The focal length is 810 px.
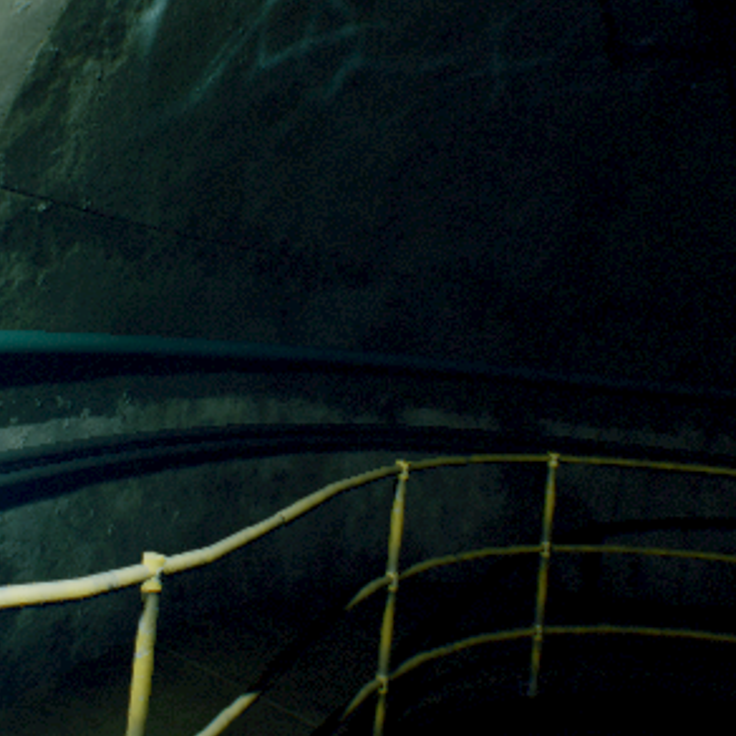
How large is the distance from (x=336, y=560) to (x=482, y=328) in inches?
79.6

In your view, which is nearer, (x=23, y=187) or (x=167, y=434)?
(x=23, y=187)

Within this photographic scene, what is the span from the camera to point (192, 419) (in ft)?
15.3

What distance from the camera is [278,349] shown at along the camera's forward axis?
5045 mm

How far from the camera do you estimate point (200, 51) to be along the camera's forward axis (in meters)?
3.49

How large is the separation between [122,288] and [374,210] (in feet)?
6.96

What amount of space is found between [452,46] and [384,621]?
3.11 meters

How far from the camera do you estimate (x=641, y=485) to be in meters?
6.78

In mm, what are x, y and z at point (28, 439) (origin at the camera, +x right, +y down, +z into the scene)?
(-1507, 318, 3412)

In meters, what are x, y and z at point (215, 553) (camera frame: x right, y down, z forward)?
(-0.40, 0.47, 2.10)

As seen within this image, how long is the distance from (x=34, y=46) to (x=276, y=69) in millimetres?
1582

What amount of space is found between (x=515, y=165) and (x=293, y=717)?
3.77 meters

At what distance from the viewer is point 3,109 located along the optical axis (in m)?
2.69

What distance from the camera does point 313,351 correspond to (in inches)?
209

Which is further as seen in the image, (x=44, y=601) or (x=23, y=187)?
(x=23, y=187)

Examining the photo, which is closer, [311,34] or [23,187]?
[23,187]

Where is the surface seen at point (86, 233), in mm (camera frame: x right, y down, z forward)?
(-1289, -620, 3487)

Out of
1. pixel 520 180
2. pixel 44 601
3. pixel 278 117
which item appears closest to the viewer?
pixel 44 601

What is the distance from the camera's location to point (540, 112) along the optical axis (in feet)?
17.8

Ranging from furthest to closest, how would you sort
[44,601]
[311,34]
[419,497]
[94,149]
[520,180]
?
1. [419,497]
2. [520,180]
3. [311,34]
4. [94,149]
5. [44,601]

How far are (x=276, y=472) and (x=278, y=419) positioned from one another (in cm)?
35

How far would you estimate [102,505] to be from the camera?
4038 millimetres

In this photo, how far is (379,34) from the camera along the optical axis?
426 cm
